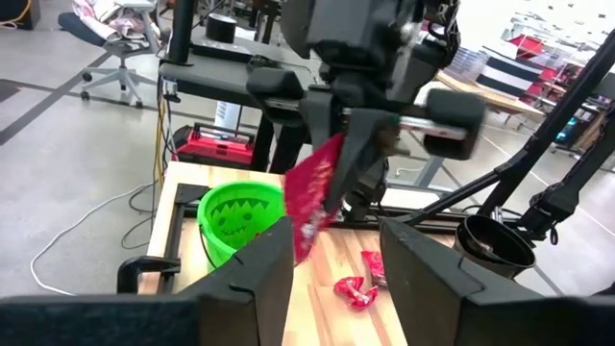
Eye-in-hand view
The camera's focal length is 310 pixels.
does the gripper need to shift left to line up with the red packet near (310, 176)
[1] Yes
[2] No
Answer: 1
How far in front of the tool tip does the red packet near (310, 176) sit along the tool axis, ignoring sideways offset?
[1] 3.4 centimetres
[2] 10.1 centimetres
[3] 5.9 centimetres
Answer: 2
